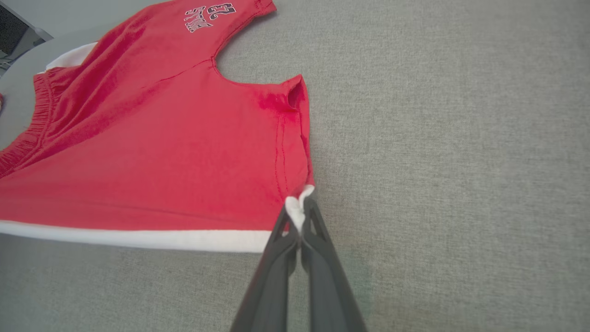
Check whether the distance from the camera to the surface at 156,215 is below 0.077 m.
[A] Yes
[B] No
[B] No

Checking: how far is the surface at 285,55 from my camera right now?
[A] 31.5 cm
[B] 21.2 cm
[B] 21.2 cm

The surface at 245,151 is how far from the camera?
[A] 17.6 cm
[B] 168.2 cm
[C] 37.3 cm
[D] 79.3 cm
[A] 17.6 cm

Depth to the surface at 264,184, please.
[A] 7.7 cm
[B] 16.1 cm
[B] 16.1 cm

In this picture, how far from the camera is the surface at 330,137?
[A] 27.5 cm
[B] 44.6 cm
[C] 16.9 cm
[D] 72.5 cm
[C] 16.9 cm

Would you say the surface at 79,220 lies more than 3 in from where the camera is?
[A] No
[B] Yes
[B] Yes

